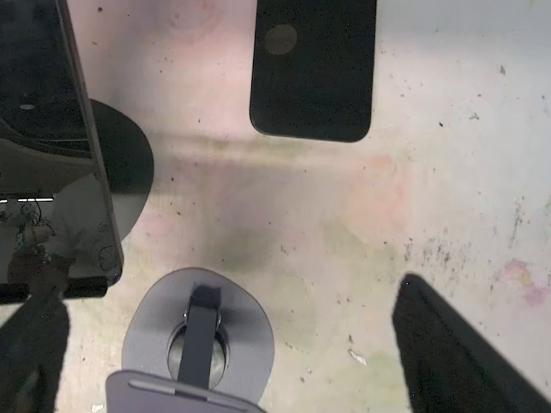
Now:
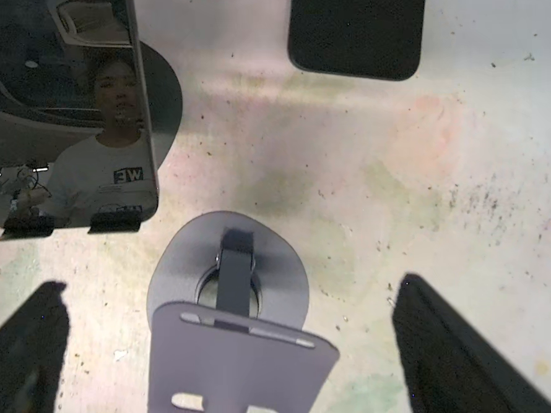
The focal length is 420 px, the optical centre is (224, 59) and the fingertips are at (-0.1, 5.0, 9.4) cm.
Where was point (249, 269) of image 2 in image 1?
[215, 325]
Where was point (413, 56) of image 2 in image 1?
[365, 118]
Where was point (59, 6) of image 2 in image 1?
[27, 105]
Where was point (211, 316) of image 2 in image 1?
[167, 386]
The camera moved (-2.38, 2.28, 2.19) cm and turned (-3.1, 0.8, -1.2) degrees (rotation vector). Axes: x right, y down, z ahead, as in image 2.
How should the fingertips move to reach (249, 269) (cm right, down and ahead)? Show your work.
Same point in image 1: (215, 325)
Lens distortion: small
Corrected for the turn = (215, 325) rotated by (3.1, -0.8, 1.2) degrees = (204, 294)
Shift in x = 204 − 249 = -45 px
Pixels from centre = 204 − 224 = -20 px
Depth = (focal length × move right − pixels from centre × move ahead) ÷ shift = (420 × (-2.38) − (-20) × 2.19) ÷ (-45) = (-999.6 − (-43.8)) ÷ (-45) = -955.8 ÷ (-45) = 21.2 cm
Right of the camera ≈ 1.3 cm
Down from the camera ≈ 9.9 cm
Offset = (right, down, depth) − fingertips = (1.3, 9.9, 21.2) − (-0.1, 5.0, 9.4) = (1.4, 4.9, 11.8) cm
Between the fingers? no
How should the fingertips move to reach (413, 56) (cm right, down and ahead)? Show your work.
Same point in image 1: (365, 118)
Lens distortion: small
Corrected for the turn = (365, 118) rotated by (3.1, -0.8, 1.2) degrees = (357, 98)
Shift in x = 357 − 413 = -56 px
Pixels from centre = 357 − 224 = 133 px
Depth = (focal length × move right − pixels from centre × move ahead) ÷ shift = (420 × (-2.38) − 133 × 2.19) ÷ (-56) = (-999.6 − 291.27) ÷ (-56) = -1290.87 ÷ (-56) = 23.1 cm
Right of the camera = (x − centre x) × depth ÷ focal length = (413 − 224) × 23.1 ÷ 420 = 10.4 cm
Down from the camera = (y − centre y) × depth ÷ focal length = (56 − 59) × 23.1 ÷ 420 = -0.2 cm
Offset = (right, down, depth) − fingertips = (10.4, -0.2, 23.1) − (-0.1, 5.0, 9.4) = (10.5, -5.2, 13.7) cm
Between the fingers? no
